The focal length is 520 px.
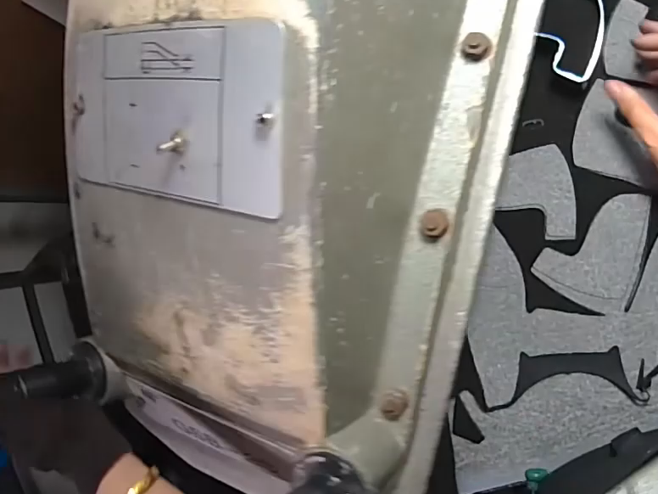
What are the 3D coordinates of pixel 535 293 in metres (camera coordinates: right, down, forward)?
(0.168, 0.036, 0.403)

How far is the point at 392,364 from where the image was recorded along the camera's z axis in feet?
1.209

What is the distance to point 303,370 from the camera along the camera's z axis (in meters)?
0.310

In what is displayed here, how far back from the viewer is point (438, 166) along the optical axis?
13.84 inches

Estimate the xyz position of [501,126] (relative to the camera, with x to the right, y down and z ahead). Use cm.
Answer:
(12.2, -9.1, 36.3)

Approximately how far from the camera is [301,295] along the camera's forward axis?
29.1cm

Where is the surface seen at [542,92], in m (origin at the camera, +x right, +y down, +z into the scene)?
(0.169, -0.133, 0.396)

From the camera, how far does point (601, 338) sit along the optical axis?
377mm

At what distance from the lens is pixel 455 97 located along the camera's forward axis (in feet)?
1.138

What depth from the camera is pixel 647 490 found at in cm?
21.1

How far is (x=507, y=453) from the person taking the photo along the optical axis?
412 millimetres

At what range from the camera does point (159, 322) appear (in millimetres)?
363
